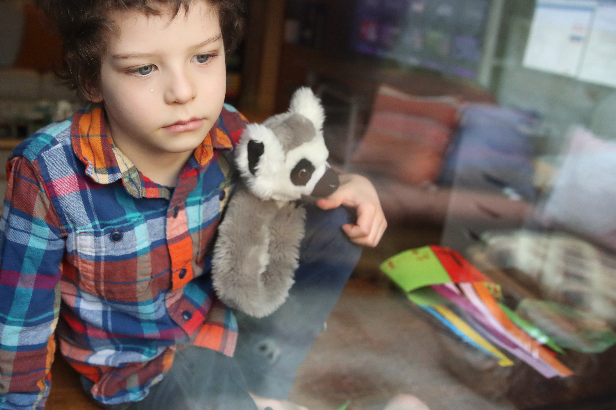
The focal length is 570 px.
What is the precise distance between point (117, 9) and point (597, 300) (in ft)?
3.24

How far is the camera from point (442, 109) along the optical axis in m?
1.45

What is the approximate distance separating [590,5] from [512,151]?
28.8 inches

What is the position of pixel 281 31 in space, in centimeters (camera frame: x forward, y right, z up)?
(166, -8, 51)

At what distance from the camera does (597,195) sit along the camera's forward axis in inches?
52.2

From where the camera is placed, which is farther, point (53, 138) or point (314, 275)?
point (314, 275)

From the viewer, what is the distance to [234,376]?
0.60 meters

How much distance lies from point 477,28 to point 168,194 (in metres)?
2.05

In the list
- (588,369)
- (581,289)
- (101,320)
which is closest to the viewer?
(101,320)

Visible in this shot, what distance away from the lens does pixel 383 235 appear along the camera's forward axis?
26.9 inches

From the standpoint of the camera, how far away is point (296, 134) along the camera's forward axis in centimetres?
54

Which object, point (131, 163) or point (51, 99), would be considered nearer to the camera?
point (131, 163)

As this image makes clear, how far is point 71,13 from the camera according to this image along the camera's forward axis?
1.50 feet

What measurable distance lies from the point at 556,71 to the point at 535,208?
100 cm

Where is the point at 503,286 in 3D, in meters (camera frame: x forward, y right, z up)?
(1.06, 0.35, -0.14)

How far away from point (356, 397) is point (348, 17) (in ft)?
4.91

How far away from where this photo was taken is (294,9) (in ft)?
6.34

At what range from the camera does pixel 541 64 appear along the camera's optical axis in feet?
7.22

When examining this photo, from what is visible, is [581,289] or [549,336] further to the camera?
[581,289]

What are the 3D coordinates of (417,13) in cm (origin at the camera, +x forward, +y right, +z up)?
(232, 43, 76)

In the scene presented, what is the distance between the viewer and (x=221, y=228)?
0.60 metres

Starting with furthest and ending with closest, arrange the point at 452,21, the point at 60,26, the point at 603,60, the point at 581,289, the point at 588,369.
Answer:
the point at 452,21 > the point at 603,60 > the point at 581,289 > the point at 588,369 > the point at 60,26

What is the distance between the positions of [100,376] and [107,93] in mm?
332
